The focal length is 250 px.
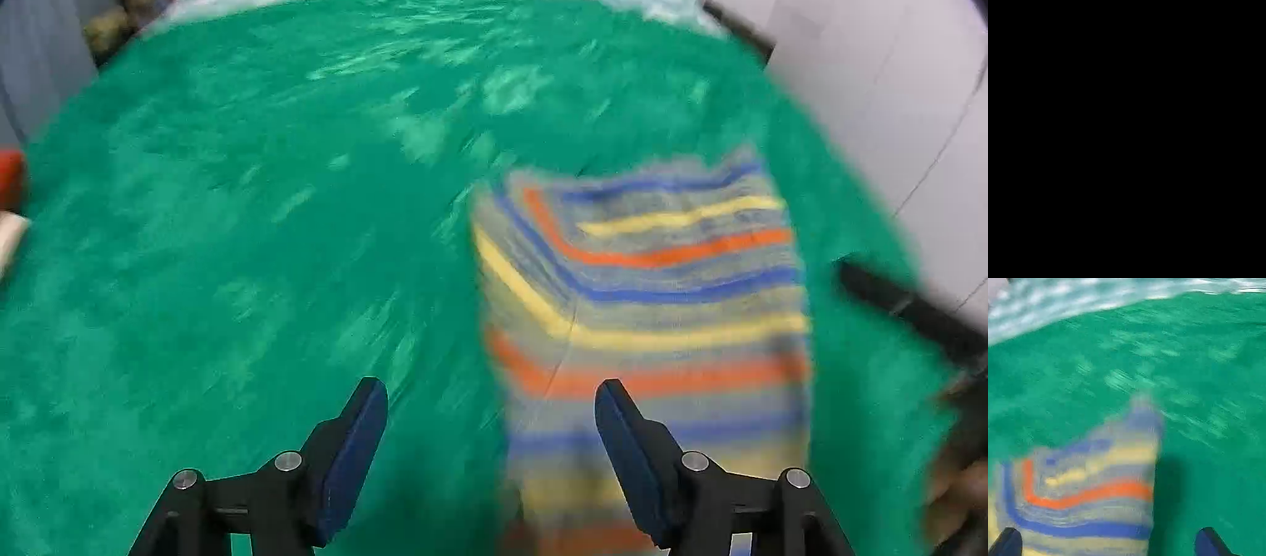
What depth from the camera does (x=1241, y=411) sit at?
270 mm

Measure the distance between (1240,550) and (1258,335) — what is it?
16.04 inches

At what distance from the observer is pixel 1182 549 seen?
0.175 metres

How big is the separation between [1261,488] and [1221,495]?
0.040 m

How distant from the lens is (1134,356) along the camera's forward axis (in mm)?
453

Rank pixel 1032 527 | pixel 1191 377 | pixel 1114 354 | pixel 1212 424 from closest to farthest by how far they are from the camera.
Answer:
pixel 1032 527 → pixel 1212 424 → pixel 1191 377 → pixel 1114 354

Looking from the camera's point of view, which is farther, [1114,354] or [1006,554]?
[1114,354]

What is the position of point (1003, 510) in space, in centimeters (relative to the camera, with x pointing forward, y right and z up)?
(23.0, -13.4, -9.7)

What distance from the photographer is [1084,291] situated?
42.51 inches

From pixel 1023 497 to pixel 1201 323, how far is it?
493 millimetres

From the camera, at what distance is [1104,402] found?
1.182 feet

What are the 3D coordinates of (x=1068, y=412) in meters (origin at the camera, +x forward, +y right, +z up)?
(0.369, -0.088, 0.008)

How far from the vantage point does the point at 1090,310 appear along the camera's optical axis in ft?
2.879

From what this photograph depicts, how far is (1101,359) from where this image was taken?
48.3 centimetres

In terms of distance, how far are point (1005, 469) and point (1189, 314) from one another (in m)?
0.545

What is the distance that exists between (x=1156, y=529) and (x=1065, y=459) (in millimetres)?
120

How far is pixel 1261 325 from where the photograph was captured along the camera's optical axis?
455 millimetres

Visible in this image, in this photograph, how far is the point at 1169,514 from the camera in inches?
7.93

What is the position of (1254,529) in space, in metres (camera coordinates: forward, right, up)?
(0.172, 0.109, -0.087)

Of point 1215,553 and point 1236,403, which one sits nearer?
point 1215,553

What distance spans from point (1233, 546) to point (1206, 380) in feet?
0.756

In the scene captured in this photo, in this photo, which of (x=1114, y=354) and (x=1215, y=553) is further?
(x=1114, y=354)

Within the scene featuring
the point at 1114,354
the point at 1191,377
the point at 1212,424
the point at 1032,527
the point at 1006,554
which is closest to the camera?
the point at 1006,554
